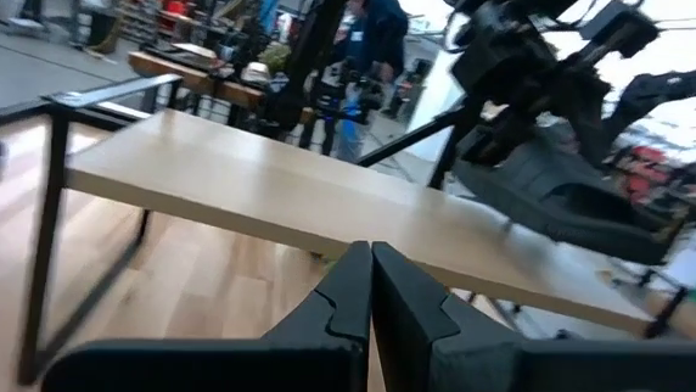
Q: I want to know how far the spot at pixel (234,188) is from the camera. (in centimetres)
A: It's roughly 26 centimetres from the lens.
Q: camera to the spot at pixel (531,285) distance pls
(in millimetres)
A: Somewhere near 283 millimetres.
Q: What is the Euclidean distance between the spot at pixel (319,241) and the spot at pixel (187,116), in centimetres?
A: Estimated: 22 centimetres.
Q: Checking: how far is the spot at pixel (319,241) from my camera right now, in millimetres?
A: 246 millimetres or so.
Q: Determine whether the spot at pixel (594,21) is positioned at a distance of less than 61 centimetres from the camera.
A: yep
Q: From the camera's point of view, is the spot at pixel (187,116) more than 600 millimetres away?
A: nope
